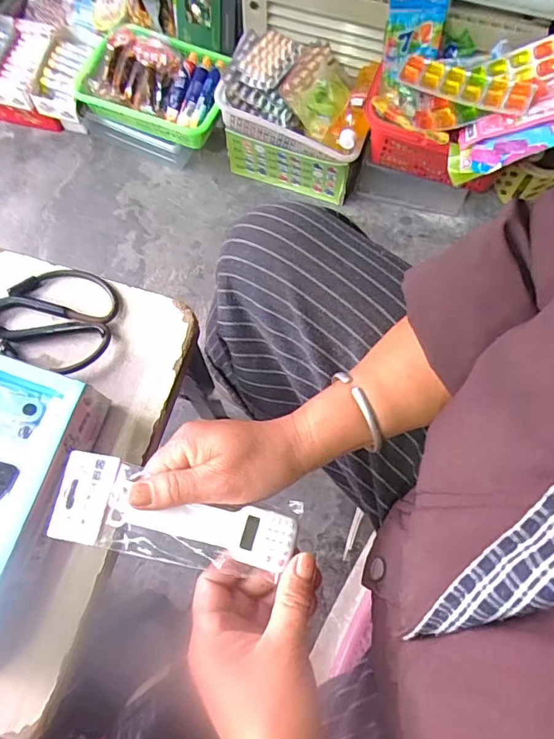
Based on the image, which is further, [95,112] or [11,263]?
[95,112]

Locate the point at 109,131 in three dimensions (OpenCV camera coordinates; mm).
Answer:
(-331, -468, 947)

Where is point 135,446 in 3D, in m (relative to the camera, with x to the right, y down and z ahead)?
(-0.111, 0.060, 0.376)

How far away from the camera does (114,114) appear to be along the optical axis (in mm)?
880

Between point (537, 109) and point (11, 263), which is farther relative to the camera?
point (537, 109)

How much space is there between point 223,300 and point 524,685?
334 millimetres

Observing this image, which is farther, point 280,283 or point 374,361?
point 280,283

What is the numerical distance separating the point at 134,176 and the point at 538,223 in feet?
2.794

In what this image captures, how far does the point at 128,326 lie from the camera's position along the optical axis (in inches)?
16.06

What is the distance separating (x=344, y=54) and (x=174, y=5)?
32.4 centimetres

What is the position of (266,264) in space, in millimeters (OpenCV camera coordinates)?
(-8, -83, 379)

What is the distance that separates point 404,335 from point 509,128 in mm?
568

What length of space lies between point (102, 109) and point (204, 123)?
0.702 ft

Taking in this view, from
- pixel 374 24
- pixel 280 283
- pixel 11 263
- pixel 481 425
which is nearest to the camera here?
pixel 481 425

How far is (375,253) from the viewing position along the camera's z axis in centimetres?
38.7

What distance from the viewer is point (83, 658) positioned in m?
0.698

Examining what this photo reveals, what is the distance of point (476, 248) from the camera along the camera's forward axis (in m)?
0.303

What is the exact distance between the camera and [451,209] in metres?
0.940

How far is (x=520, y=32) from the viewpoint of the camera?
745mm

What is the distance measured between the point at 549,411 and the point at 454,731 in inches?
4.66

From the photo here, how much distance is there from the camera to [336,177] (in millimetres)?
883

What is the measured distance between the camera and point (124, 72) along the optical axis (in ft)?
2.821

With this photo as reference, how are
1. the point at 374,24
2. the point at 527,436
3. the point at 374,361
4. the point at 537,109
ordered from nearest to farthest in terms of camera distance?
the point at 527,436, the point at 374,361, the point at 537,109, the point at 374,24
